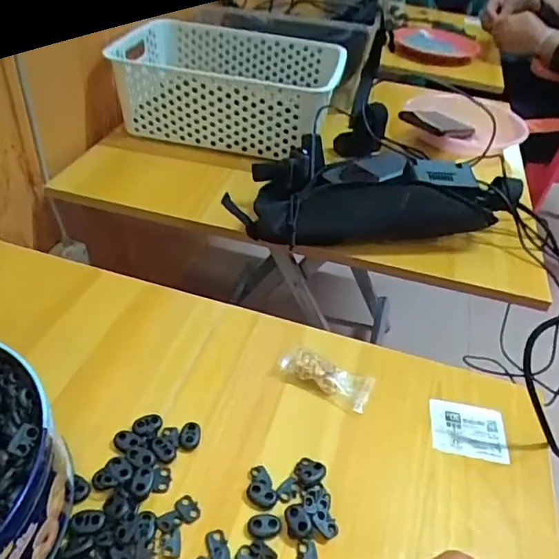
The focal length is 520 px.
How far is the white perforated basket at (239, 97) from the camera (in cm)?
79.5
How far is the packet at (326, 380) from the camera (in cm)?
44.3
